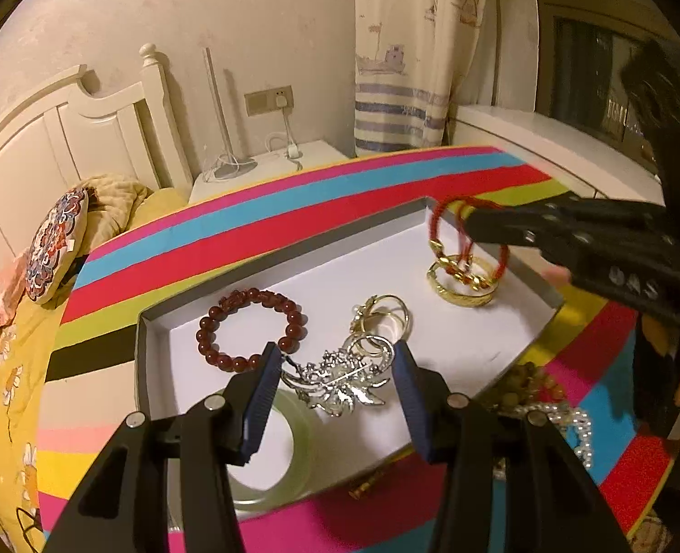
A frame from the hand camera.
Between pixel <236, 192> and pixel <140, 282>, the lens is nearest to pixel <140, 282>.
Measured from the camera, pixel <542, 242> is 99 mm away.
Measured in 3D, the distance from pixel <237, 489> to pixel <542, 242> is 198 mm.
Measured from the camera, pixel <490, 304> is 200 mm away.
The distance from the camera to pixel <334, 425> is 149 mm.
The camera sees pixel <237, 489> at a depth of 115 mm.
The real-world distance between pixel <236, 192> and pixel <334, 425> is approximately 362 mm.
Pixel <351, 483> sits 118 mm from the camera.
